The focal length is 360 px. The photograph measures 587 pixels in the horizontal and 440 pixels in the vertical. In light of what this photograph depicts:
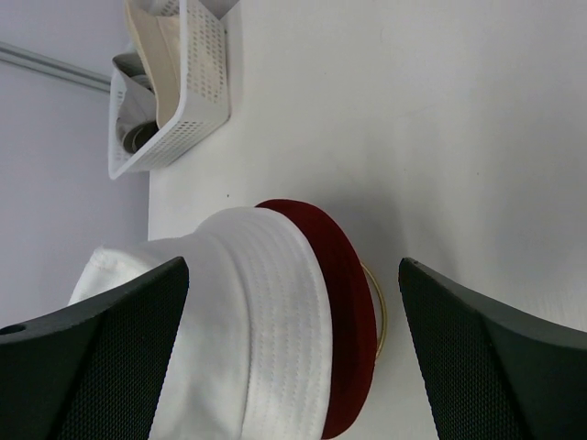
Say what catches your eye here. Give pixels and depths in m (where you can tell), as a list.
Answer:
- white hat (257,311): 0.224 m
- dark red hat (347,302)

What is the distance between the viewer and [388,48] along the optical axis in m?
0.382

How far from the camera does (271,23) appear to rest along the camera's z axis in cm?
54.3

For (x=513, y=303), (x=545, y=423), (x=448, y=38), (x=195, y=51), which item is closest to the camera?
(x=545, y=423)

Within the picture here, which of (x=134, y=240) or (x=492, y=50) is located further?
(x=134, y=240)

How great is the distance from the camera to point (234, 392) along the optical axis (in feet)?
0.682

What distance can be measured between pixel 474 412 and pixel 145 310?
94mm

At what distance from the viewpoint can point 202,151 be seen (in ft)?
2.191

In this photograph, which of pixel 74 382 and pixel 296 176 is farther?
pixel 296 176

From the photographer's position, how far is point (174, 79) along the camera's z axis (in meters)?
0.563

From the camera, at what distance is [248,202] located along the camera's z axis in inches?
21.52

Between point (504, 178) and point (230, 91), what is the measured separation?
1.542 feet

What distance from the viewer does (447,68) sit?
332 millimetres

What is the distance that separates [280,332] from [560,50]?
291mm

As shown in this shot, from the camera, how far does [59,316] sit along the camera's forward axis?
0.286 ft

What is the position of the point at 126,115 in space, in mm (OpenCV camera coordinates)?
(-340, -213, 706)

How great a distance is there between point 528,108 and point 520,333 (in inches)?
10.66

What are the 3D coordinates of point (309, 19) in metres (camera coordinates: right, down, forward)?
(0.016, -0.273, 0.479)
